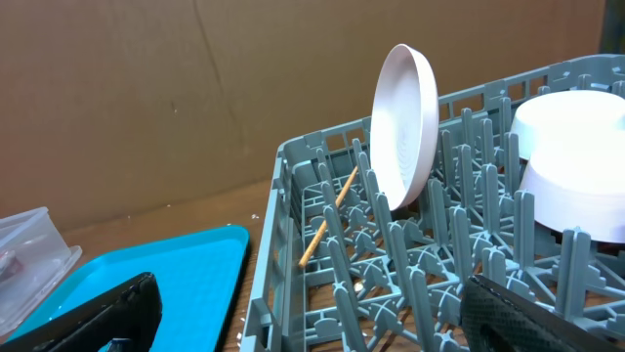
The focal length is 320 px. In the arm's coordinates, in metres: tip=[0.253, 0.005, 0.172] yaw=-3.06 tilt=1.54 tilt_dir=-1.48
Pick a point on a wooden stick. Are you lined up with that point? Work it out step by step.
Wooden stick: at (312, 247)
Going straight down, the gripper lands: below the image
Gap right in the image ≈ -0.040 m
Gap up in the image ≈ 0.205 m
Image right, in the arm's axes = (cos(yaw), sin(yaw)) = (cos(-3.06), sin(-3.06)) = (-0.997, -0.082)
Image up, in the arm's axes = (-sin(yaw), cos(yaw)) = (0.082, -0.997)
Move = gap right × image right + gap up × image up = -0.040 × (-0.997, -0.082) + 0.205 × (0.082, -0.997) = (0.057, -0.201) m
New position = tip + move = (0.253, 0.005) + (0.057, -0.201) = (0.310, -0.196) m
Distance to move = √(0.057² + (-0.201)²) = 0.209 m
Lined up (within 0.02 m)? 0.209 ≥ 0.02, so no
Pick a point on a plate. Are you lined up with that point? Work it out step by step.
Plate: at (405, 127)
Going straight down, the gripper lands: below the image
Gap right in the image ≈ 0.097 m
Gap up in the image ≈ 0.302 m
Image right, in the arm's axes = (cos(yaw), sin(yaw)) = (cos(-3.06), sin(-3.06)) = (-0.997, -0.082)
Image up, in the arm's axes = (-sin(yaw), cos(yaw)) = (0.082, -0.997)
Move = gap right × image right + gap up × image up = 0.097 × (-0.997, -0.082) + 0.302 × (0.082, -0.997) = (-0.072, -0.309) m
New position = tip + move = (0.253, 0.005) + (-0.072, -0.309) = (0.181, -0.304) m
Distance to move = √((-0.072)² + (-0.309)²) = 0.317 m
Lined up (within 0.02 m)? 0.317 ≥ 0.02, so no
